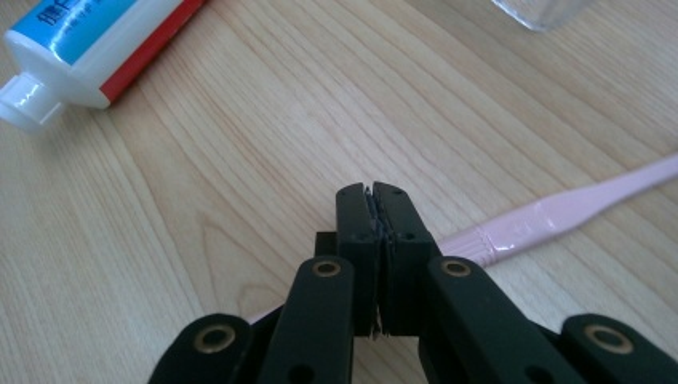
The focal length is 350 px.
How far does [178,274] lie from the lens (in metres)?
0.119

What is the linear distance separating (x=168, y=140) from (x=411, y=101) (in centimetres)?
9.8

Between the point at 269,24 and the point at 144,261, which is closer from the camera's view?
the point at 144,261

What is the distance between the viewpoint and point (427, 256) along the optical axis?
75 millimetres

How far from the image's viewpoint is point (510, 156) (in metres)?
0.119

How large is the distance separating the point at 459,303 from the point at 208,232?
3.62 inches

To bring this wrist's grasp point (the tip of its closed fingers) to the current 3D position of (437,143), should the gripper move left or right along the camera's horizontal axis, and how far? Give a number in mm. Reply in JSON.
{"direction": "right", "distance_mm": 27}

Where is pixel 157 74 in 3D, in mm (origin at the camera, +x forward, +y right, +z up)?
(153, -80, 53)

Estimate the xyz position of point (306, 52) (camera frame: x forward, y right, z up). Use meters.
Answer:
(0.147, -0.013, 0.060)

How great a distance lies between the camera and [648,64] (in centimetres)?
12.5

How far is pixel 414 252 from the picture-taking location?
75mm

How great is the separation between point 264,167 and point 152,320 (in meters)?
0.064

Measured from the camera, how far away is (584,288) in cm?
10.2

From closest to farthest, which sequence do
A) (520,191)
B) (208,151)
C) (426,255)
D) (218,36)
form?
(426,255), (520,191), (208,151), (218,36)

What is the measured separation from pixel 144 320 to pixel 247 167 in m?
0.063

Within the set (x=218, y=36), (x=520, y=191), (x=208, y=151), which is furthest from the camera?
(x=218, y=36)

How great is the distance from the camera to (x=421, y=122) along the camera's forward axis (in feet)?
0.419

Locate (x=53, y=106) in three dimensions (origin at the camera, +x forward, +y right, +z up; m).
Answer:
(0.131, -0.108, 0.033)

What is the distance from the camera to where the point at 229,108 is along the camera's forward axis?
0.464 feet

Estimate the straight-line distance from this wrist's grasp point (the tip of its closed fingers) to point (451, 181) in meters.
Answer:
0.033

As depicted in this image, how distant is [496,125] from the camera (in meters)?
0.124

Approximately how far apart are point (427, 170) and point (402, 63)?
0.156ft

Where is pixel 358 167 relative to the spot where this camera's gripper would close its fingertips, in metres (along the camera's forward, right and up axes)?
(0.012, -0.001, 0.017)

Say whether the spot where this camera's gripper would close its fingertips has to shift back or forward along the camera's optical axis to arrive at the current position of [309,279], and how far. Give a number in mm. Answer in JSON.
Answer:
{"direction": "back", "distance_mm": 45}

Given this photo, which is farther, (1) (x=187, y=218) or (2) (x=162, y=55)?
(2) (x=162, y=55)

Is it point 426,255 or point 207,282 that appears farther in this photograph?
point 207,282

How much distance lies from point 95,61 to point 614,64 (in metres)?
0.192
